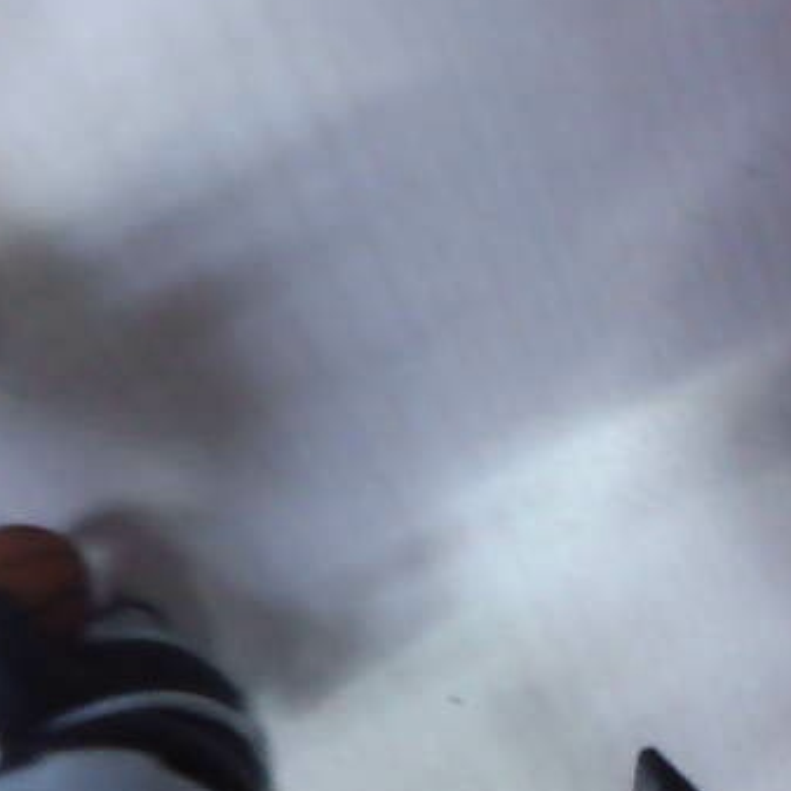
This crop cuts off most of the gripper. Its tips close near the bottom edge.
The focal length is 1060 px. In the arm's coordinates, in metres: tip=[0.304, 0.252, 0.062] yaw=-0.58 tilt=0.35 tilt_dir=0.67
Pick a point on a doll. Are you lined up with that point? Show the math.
Doll: pixel (111, 782)
Where the gripper would land: (223, 768)
Gap right in the picture ≈ -0.008 m
Gap up in the picture ≈ 0.010 m
Picture right, in the arm's axes = (cos(yaw), sin(yaw)) = (cos(-0.58), sin(-0.58)) = (0.836, -0.548)
Picture up, in the arm's axes = (-sin(yaw), cos(yaw)) = (0.548, 0.836)
Move = gap right × picture right + gap up × picture up = -0.008 × (0.836, -0.548) + 0.010 × (0.548, 0.836) = (-0.001, 0.013) m
Goal = tip + move = (0.304, 0.252) + (-0.001, 0.013) = (0.303, 0.265) m
Length of the move = √((-0.001)² + 0.013²) = 0.013 m
Lined up (within 0.02 m)? 0.013 < 0.02, so yes
